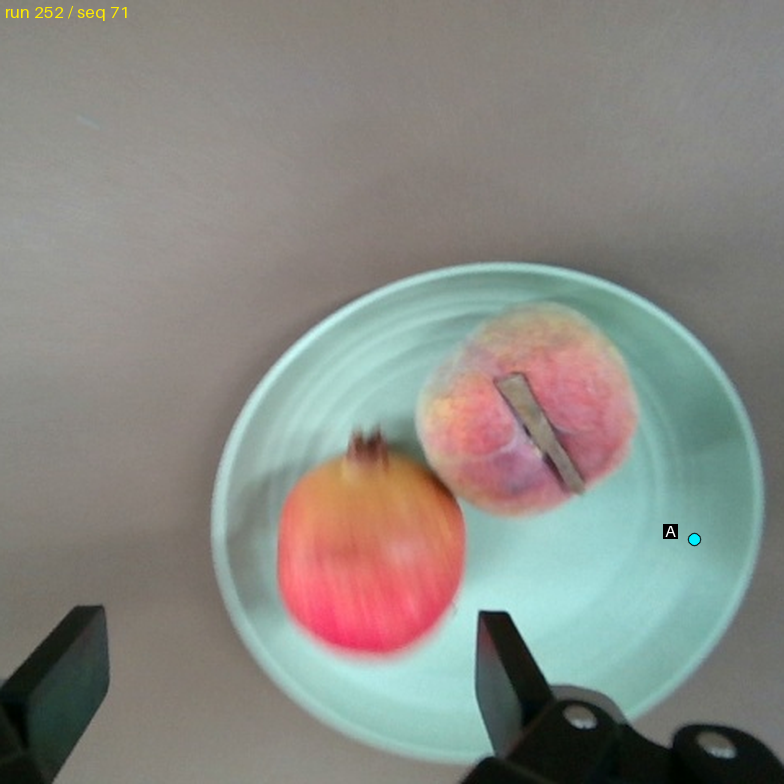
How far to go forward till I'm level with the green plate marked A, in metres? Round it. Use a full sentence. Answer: Along where the gripper points, the separation between its tips and the green plate marked A is 0.11 m.
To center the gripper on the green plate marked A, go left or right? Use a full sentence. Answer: The side of the gripper that the green plate marked A is on is the right.
